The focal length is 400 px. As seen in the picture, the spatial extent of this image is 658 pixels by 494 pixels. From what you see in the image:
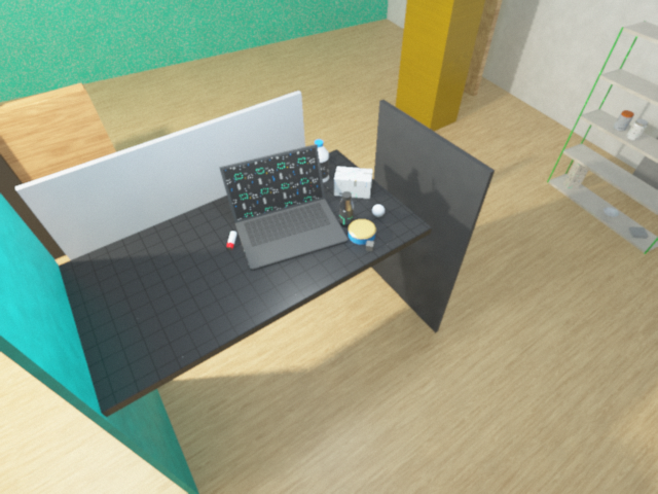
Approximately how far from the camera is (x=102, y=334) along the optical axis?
1.070m

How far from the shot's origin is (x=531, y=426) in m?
1.725

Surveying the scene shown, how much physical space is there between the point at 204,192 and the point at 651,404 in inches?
84.78

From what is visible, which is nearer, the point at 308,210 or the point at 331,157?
the point at 308,210

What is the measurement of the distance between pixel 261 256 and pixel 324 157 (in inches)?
16.63

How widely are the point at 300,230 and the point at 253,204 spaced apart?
17.7 centimetres

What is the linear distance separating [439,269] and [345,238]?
2.158 ft

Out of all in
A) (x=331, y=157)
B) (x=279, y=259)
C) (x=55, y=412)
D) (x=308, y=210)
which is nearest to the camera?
(x=279, y=259)

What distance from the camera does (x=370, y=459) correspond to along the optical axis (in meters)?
1.652

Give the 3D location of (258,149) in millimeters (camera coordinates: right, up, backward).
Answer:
(-302, 417, -1735)

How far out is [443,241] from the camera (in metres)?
1.643

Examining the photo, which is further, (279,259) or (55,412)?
(55,412)

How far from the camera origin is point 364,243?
1.255m

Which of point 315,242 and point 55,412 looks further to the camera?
point 55,412

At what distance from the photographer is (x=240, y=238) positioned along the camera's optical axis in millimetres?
1281

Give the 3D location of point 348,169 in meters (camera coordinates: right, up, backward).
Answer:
(0.066, 0.269, -1.400)

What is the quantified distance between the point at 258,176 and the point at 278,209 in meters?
0.134

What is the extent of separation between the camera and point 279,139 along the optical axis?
1764 mm

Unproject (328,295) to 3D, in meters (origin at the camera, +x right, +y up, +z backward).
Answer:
(-0.003, -0.265, -2.196)

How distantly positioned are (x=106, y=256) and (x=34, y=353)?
55.9 cm

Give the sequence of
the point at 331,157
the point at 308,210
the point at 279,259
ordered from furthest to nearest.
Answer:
1. the point at 331,157
2. the point at 308,210
3. the point at 279,259

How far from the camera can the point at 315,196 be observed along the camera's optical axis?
1.376 meters

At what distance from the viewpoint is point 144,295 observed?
45.35 inches
